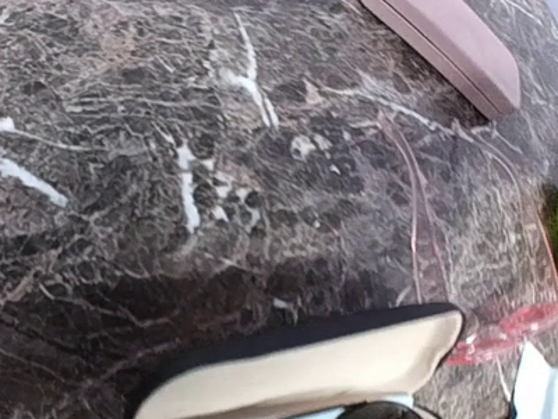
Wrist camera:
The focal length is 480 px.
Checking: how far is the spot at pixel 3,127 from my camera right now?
The spot at pixel 3,127 sits about 0.166m away.
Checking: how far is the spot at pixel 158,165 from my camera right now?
The spot at pixel 158,165 sits about 0.200m away.
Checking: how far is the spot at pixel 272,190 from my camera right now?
The spot at pixel 272,190 sits about 0.229m away.
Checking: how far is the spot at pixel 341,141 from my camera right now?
The spot at pixel 341,141 sits about 0.265m away.
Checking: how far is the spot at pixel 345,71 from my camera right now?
The spot at pixel 345,71 sits about 0.286m away.
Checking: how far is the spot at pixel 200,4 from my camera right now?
The spot at pixel 200,4 sits about 0.239m away.
